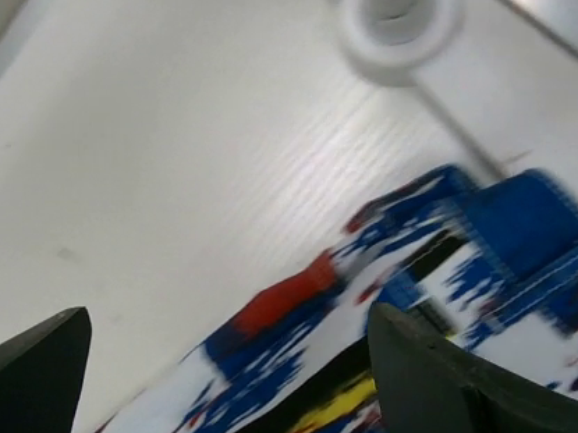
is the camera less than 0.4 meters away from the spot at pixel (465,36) Yes
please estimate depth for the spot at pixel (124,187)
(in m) I'd estimate 0.332 meters.
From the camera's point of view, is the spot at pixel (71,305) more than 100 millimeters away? Yes
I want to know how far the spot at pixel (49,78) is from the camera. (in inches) Its depth is about 13.9 inches.
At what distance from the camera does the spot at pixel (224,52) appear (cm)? 32.0 centimeters from the camera.
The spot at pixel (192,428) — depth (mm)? Estimated at 303 millimeters.
